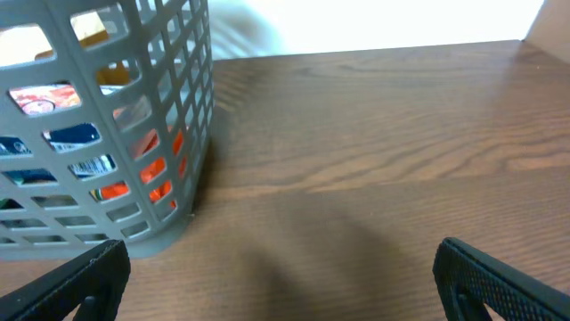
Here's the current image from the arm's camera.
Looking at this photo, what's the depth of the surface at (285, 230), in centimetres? 26.7 centimeters.
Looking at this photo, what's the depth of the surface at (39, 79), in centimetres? 11.7 centimeters.
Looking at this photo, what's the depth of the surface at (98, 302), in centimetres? 8.3 centimeters.
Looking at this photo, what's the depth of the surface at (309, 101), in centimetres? 43.2 centimeters.
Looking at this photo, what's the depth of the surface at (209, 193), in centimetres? 30.4 centimeters.
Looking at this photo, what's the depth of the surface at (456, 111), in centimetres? 39.8 centimeters.
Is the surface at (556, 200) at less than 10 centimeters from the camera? No.
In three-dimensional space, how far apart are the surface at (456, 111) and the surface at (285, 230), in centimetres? 30.2 centimeters.
